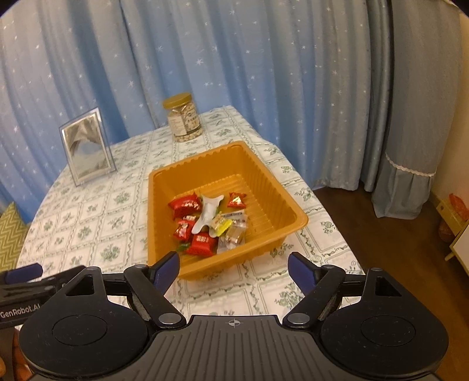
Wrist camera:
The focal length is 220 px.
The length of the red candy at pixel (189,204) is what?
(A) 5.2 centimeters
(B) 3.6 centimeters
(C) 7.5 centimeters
A
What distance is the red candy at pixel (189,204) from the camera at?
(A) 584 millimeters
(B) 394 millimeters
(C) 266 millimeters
B
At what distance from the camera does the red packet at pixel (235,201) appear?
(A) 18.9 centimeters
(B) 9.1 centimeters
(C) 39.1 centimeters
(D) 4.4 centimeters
C
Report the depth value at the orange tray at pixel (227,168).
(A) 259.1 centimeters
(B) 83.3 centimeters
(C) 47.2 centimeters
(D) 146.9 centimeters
C
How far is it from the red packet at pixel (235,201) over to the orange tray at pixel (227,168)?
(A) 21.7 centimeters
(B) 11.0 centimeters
B
